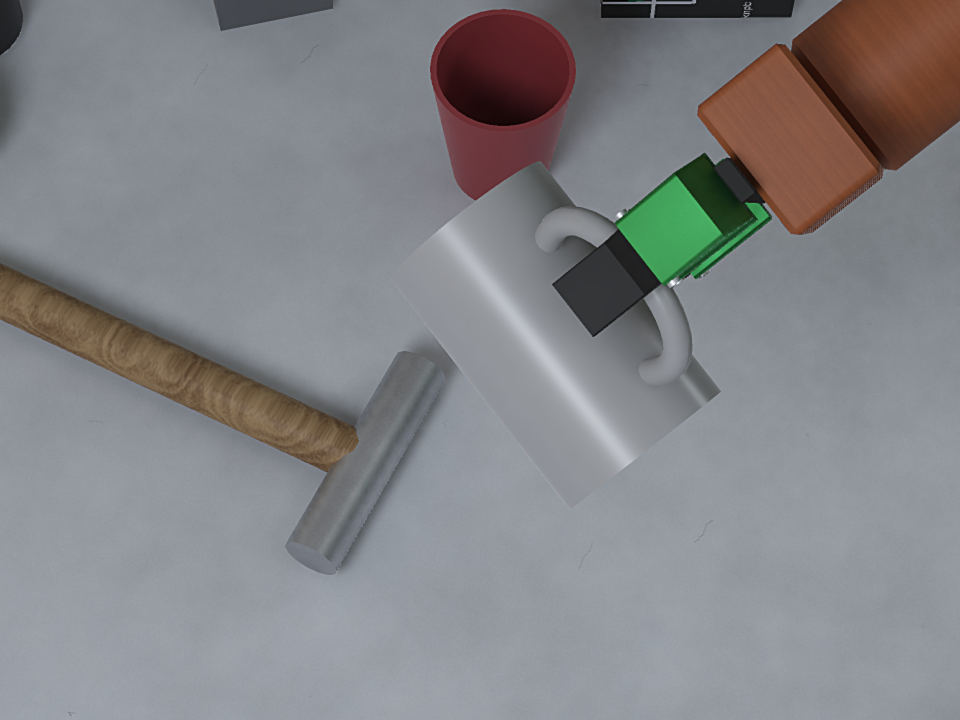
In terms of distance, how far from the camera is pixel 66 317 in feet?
4.002

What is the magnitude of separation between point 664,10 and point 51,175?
0.324m

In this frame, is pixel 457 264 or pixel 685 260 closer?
pixel 685 260

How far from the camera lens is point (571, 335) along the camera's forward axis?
87.2 centimetres

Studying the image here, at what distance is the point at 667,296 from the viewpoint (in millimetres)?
845

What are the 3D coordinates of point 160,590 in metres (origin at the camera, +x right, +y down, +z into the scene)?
(-0.147, 0.106, 1.184)

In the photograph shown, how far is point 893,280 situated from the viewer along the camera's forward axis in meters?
1.262

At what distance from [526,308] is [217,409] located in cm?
36.2

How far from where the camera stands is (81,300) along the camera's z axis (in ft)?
4.040

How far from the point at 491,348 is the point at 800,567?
1.176ft

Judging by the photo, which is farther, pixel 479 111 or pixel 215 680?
pixel 479 111

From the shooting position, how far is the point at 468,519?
3.942 feet

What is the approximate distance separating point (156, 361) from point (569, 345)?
0.385m

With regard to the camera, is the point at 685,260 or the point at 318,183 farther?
the point at 318,183

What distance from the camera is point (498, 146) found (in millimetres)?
1213

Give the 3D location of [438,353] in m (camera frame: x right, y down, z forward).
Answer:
(-0.020, -0.003, 1.241)

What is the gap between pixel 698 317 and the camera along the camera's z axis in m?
1.251
